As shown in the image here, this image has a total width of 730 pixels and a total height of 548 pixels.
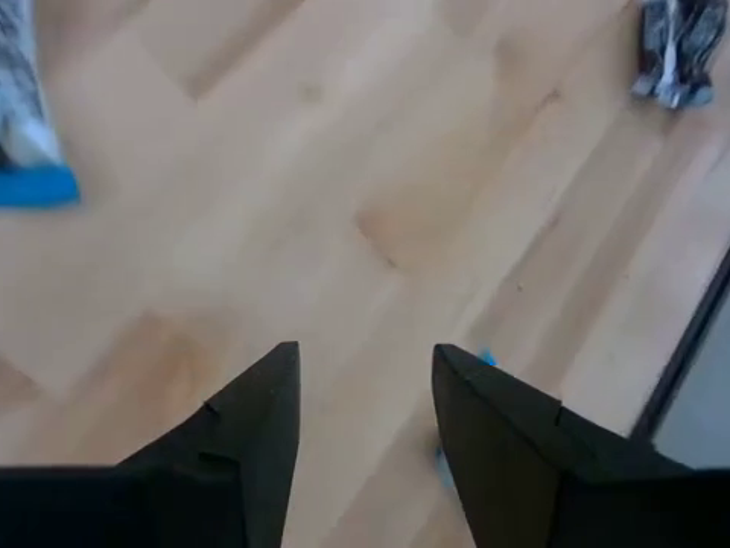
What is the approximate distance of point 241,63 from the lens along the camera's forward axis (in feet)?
0.717

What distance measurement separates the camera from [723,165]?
377mm

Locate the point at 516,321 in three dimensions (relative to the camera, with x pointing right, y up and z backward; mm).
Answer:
(85, -27, -286)

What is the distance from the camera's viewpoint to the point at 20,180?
6.66 inches

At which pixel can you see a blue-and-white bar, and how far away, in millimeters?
(5, 92), 165 millimeters

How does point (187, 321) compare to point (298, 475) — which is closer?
point (187, 321)

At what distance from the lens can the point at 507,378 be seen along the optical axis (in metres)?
0.089

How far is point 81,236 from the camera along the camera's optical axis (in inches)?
7.36

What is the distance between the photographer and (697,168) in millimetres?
364

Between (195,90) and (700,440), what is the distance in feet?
1.290

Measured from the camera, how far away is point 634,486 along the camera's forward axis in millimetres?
50

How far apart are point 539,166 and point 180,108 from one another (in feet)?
0.664

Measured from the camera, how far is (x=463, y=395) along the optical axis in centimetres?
8.9

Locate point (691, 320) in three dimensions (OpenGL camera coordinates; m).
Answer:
(0.224, -0.032, -0.357)

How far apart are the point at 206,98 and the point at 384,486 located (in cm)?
20.2

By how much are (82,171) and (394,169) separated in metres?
0.144

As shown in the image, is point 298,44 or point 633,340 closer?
point 298,44

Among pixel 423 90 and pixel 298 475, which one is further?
pixel 423 90
